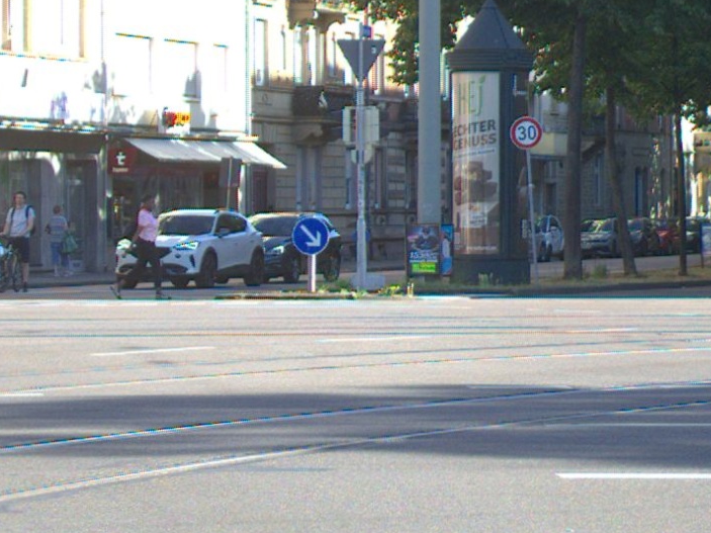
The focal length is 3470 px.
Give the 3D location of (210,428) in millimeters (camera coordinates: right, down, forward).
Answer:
(-823, 916, 19823)

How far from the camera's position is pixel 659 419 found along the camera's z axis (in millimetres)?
20584

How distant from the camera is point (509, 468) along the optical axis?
17384mm

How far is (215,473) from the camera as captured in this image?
17.0 metres

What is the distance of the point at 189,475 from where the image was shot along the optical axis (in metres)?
16.7

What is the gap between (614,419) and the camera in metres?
20.6

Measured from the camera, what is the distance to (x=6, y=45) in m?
79.9

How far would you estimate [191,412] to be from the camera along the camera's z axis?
69.6ft

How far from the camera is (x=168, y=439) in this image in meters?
19.0

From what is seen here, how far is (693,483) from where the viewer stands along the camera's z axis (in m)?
16.7
